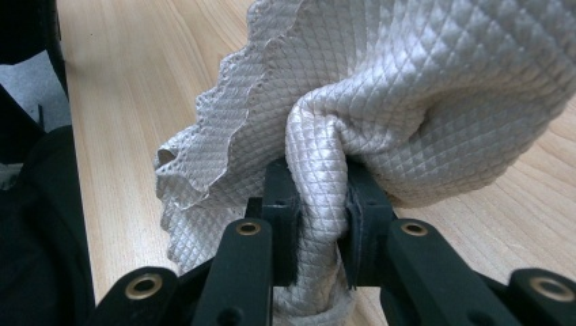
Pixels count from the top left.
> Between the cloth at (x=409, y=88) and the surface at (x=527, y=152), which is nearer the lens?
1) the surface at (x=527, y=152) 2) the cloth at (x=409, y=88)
2) the cloth at (x=409, y=88)
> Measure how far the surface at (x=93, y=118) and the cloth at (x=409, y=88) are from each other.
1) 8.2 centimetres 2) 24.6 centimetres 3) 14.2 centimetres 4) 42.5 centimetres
2) 24.6 centimetres
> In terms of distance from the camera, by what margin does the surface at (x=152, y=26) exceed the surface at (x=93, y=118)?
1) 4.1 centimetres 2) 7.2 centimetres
1) 4.1 centimetres
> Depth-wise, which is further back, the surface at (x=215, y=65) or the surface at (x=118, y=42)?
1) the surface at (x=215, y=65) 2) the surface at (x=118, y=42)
2) the surface at (x=118, y=42)
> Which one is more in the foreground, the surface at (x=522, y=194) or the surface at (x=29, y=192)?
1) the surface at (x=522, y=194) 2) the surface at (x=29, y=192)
1) the surface at (x=522, y=194)
